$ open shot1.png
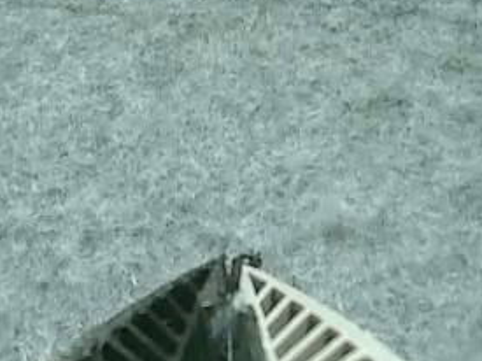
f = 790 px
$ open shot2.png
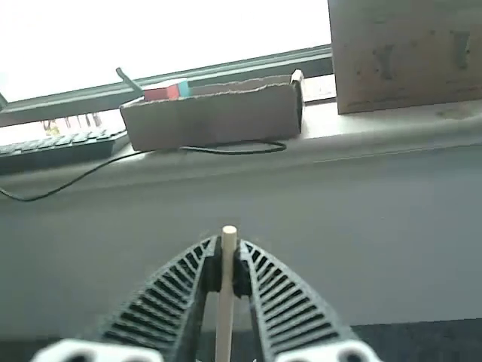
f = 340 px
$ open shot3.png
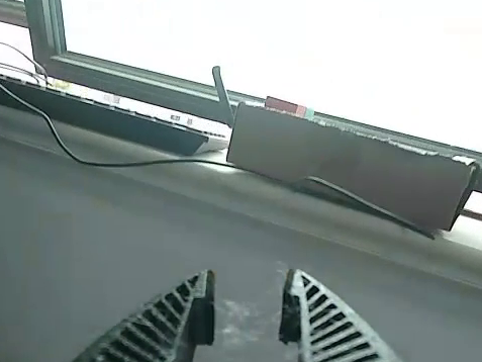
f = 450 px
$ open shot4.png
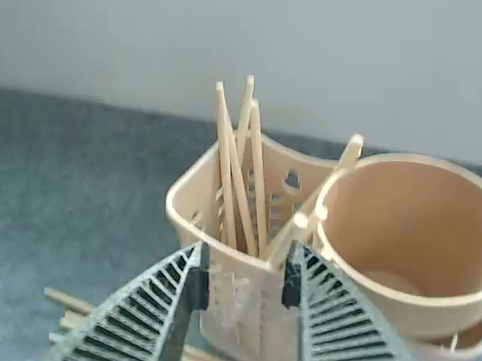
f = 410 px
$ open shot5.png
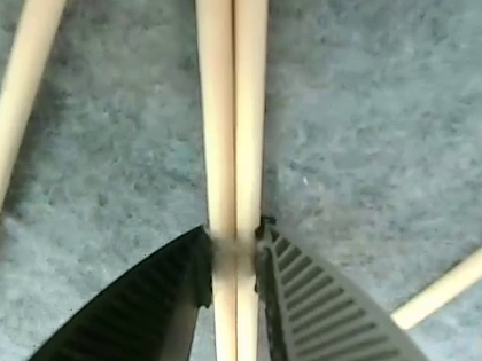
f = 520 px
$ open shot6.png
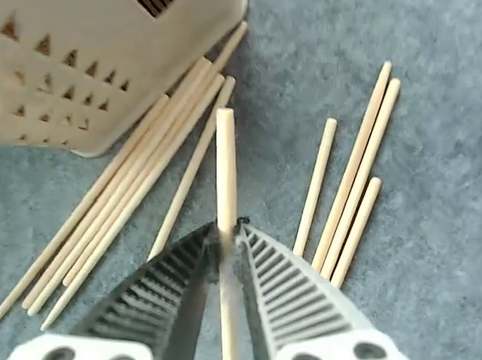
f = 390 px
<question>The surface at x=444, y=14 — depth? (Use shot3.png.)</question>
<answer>63.6 cm</answer>
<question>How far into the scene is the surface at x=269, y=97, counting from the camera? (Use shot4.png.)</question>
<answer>44.8 cm</answer>
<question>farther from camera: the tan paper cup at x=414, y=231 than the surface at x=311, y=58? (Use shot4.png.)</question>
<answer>No</answer>
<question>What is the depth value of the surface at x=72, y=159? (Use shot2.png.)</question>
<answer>37.9 cm</answer>
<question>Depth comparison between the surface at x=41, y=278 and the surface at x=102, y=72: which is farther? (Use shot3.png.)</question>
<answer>The surface at x=102, y=72</answer>
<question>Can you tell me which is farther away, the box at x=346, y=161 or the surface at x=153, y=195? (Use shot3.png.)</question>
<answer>The surface at x=153, y=195</answer>
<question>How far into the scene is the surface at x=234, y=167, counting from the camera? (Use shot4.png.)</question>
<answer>23.1 cm</answer>
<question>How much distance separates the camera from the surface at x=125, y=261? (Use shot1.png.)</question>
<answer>18.0 cm</answer>
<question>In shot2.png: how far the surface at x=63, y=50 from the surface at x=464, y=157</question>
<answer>73.5 cm</answer>
